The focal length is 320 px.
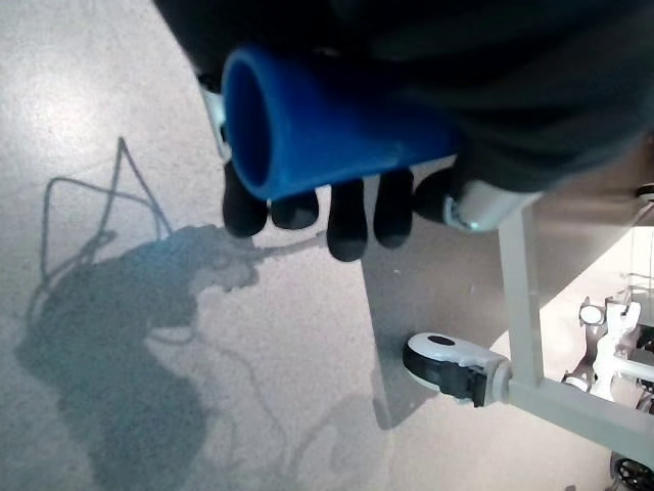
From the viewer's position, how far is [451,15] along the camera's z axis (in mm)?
49

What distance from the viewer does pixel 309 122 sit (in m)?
0.065

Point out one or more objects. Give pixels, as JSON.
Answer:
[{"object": "caster wheel", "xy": [449, 367]}]

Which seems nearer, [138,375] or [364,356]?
[138,375]

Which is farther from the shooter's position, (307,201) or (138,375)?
(138,375)

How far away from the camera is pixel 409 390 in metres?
0.574

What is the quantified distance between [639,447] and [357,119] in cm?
46.7

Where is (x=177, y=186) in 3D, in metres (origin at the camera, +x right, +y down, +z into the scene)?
(-0.171, -0.081, 0.351)

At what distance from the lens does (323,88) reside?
66 millimetres

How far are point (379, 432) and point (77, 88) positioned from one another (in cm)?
60.0

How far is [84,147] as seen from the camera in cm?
30.3

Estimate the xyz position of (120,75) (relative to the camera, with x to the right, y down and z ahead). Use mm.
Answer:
(-209, -181, 314)

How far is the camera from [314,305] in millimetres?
458

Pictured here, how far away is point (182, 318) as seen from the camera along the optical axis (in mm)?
363

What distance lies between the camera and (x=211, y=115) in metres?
0.103

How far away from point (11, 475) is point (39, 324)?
141 mm

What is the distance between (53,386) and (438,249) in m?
0.565

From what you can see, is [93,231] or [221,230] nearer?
[93,231]
